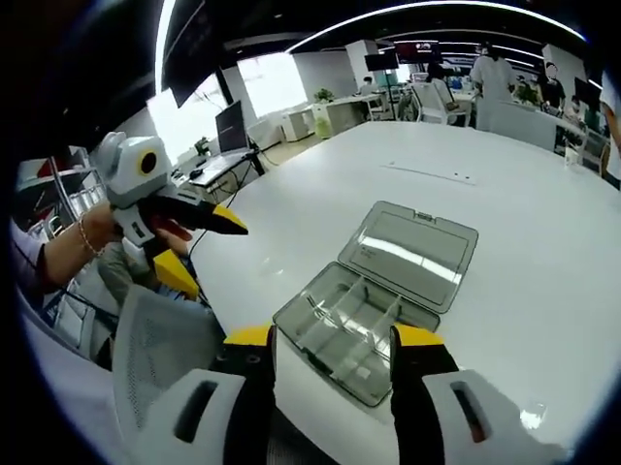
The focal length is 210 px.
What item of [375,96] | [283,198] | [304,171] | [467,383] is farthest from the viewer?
[375,96]

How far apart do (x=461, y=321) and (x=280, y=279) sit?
0.289 m

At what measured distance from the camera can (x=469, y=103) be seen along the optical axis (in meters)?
1.561

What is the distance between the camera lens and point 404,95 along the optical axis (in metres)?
3.537

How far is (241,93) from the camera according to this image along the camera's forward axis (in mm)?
3540

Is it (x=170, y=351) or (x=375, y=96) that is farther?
(x=375, y=96)

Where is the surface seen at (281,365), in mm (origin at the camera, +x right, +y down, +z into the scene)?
(-58, 170, 223)

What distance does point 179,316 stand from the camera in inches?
9.75

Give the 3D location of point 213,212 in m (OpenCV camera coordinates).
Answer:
(-0.127, -0.026, 0.205)

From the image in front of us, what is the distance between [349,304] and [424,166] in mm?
471

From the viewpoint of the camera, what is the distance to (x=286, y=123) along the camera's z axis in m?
4.169

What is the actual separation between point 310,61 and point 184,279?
628.5 cm

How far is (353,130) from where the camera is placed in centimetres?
105.5

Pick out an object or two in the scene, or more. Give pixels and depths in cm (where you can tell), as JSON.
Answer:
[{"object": "white tabletop", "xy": [543, 242]}, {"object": "box", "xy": [374, 305], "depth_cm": 25.9}]

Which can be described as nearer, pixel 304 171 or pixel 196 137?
pixel 304 171

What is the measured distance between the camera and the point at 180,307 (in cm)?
26.7

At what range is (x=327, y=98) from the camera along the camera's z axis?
3.746m

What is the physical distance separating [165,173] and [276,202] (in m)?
0.399
